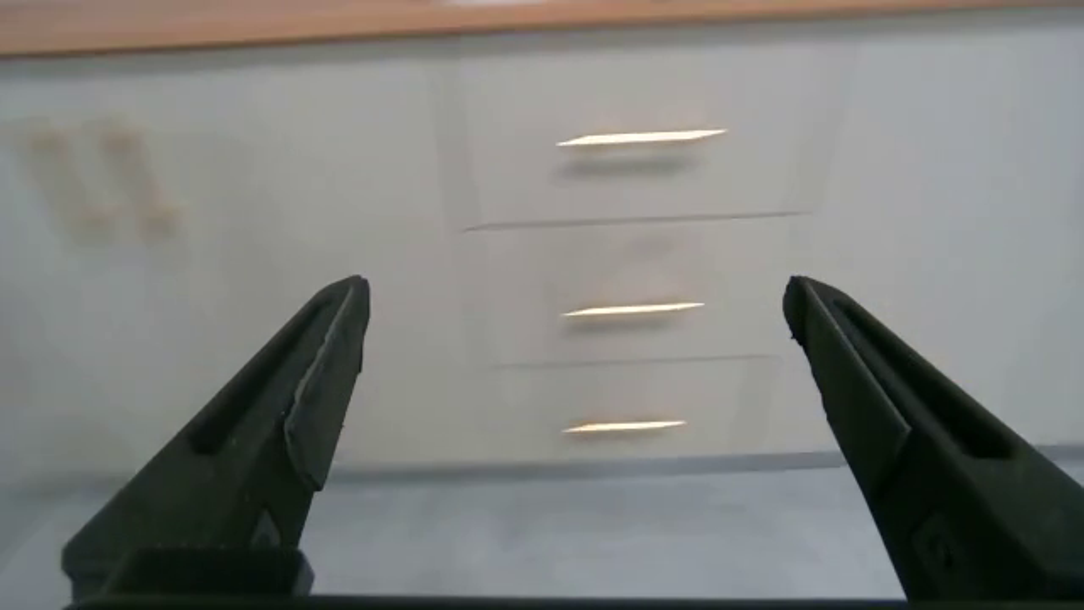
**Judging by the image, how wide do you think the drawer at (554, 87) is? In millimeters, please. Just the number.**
193

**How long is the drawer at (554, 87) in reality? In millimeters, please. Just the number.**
383

